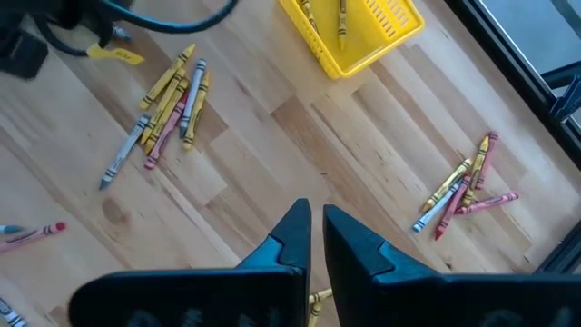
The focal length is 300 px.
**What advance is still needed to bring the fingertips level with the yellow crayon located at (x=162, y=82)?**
23.6 cm

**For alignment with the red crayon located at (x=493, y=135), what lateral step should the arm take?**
right 24.6 cm

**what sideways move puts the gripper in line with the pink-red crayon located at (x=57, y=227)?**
left 25.6 cm

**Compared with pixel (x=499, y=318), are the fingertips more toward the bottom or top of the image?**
top

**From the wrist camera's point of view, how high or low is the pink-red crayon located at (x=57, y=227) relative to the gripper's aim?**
down 11.1 cm

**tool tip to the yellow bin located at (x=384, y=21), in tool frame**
right 9.5 cm; up 9.2 cm; forward 29.2 cm

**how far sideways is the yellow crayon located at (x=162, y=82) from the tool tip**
left 15.7 cm

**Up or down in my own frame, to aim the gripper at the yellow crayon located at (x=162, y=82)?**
up

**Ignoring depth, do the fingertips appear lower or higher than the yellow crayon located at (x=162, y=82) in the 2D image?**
lower

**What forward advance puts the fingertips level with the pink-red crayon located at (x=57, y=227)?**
16.2 cm

